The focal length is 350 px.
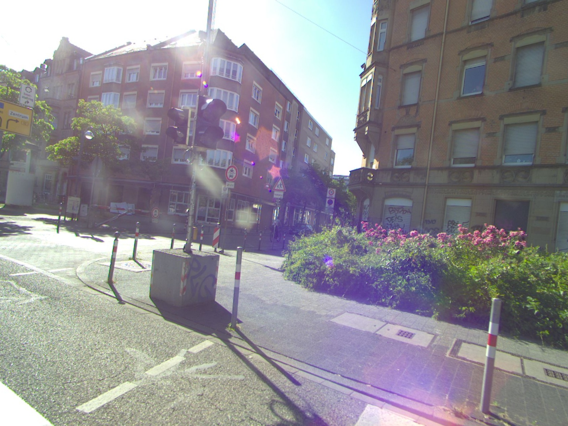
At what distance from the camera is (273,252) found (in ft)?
52.2

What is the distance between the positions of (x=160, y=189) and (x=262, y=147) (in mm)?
12409

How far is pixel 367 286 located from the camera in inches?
286

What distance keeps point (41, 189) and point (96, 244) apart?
42380 millimetres

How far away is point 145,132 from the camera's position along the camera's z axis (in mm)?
36260

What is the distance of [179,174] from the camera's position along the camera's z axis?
34.2 metres

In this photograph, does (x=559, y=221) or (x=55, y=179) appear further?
(x=55, y=179)

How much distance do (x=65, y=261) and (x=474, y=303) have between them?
8604mm

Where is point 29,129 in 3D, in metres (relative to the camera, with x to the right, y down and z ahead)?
(-11.61, -3.65, 16.17)

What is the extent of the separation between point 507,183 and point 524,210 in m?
1.38

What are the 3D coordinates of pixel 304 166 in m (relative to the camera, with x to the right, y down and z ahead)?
(3.29, -7.22, 56.70)

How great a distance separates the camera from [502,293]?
6.19 metres

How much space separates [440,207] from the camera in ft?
58.0

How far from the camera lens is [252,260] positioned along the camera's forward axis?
1220 centimetres

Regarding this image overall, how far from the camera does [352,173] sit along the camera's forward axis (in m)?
22.2

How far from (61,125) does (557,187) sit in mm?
49462

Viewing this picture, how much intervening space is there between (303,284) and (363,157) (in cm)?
1642

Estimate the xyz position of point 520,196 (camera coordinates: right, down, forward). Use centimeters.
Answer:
(1026, -68, 1516)

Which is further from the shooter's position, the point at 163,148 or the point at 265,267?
the point at 163,148

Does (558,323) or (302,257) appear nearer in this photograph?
(558,323)

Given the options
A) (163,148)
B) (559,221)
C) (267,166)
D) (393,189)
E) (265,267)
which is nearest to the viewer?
(265,267)

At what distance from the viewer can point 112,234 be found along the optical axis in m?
15.8

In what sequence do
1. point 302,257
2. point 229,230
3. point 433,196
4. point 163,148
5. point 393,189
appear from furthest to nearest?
point 163,148 > point 229,230 > point 393,189 > point 433,196 > point 302,257
